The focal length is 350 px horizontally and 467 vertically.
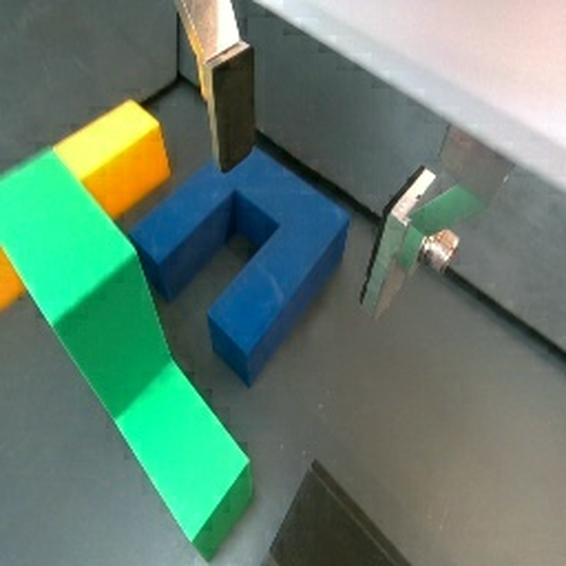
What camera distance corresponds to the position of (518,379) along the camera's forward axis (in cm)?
20.6

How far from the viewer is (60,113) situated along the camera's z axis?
282 mm

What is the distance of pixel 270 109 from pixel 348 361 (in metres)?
0.179

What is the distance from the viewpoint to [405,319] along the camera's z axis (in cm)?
22.4

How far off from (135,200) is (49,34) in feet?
0.414

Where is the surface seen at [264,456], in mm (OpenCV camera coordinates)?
(-6, 68, 182)

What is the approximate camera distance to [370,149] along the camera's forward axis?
0.259 metres

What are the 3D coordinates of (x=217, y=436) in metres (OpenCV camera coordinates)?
(-0.024, 0.046, 0.141)

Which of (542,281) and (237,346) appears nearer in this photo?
(237,346)

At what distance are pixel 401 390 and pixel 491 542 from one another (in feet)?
0.220

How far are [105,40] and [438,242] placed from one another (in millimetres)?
315

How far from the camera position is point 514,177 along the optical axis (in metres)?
0.218

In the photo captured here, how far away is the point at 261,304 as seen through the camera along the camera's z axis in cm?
19.0

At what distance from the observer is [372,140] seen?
25.8 centimetres

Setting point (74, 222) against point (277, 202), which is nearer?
point (74, 222)

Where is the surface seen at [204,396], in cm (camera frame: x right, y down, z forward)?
(-4.1, 4.7, 19.6)

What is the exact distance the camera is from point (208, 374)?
20.3 cm

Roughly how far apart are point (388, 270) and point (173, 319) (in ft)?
0.471

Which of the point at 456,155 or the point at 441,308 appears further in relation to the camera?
the point at 441,308

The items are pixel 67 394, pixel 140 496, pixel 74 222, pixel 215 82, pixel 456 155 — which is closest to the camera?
pixel 456 155

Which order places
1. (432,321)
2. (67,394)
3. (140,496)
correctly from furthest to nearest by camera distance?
(432,321), (67,394), (140,496)

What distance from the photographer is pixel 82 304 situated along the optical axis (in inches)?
4.18

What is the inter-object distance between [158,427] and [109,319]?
4.4 centimetres
